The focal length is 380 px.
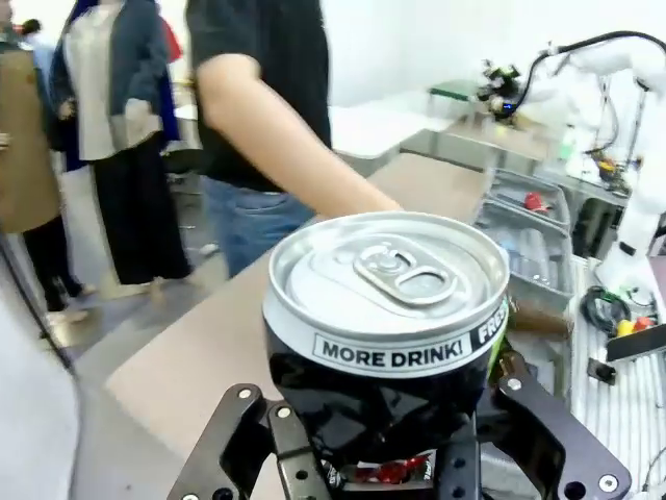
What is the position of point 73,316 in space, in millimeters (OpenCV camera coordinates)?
(-1360, 315, 1629)

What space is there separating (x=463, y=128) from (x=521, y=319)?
5.699 ft

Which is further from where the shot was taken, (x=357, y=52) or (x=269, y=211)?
(x=357, y=52)

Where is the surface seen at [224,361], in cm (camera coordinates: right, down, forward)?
(-16.1, 15.6, 52.6)

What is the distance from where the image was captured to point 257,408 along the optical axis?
0.110 m

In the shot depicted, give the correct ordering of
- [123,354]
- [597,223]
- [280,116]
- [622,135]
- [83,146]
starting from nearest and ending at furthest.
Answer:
[280,116], [83,146], [123,354], [622,135], [597,223]

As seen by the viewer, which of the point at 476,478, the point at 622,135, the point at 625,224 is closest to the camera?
the point at 476,478

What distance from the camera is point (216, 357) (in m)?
0.530

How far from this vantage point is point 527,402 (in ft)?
0.298

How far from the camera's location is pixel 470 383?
0.277ft

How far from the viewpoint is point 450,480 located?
0.251 ft

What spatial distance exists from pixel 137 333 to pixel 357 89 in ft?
8.451

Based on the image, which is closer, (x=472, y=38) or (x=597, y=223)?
(x=597, y=223)

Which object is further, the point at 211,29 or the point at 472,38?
the point at 472,38

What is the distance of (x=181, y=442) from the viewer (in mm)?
411

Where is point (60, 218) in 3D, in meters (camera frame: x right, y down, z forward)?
(-1.299, -0.179, 1.464)

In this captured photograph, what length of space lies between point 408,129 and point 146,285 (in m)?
1.551

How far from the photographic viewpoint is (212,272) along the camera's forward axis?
2029mm

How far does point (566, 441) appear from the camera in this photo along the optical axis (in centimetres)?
7.4

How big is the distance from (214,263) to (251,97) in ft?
5.620

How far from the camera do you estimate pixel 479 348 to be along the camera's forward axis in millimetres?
82

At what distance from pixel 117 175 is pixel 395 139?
1177mm

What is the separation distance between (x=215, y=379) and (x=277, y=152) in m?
0.332
